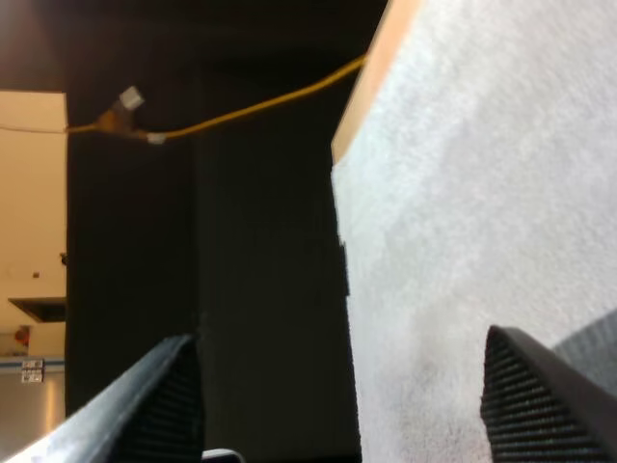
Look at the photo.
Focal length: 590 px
Operator: With the mat located at column 482, row 193 as zero, what's the depth of the spot at column 171, row 263? Roughly is fine.
Robot: Depth difference is 67 centimeters.
Operator: Which is the more faraway one, the spot at column 133, row 109 or the spot at column 406, row 367?
Robot: The spot at column 133, row 109 lies farther out.
Operator: What depth would a depth sensor at the camera report for the spot at column 174, row 44? Roughly is fine.
Robot: Roughly 100 centimeters from the viewpoint.
Operator: In the actual world, the spot at column 150, row 303 is how far from the mat located at column 482, row 193? Roughly is fine.
Robot: roughly 81 centimeters
Operator: Tell me how far into the scene the spot at column 308, row 230 sits, measured from the camera. Roughly is fine.
Robot: 111 centimeters, roughly.
Operator: Tell me the distance from the camera to the spot at column 150, row 303. Roughly is fine.
Robot: About 110 centimeters from the camera.
Operator: What distance is the spot at column 140, row 230 from the camera at? Roughly is fine.
Robot: The spot at column 140, row 230 sits about 111 centimeters away.
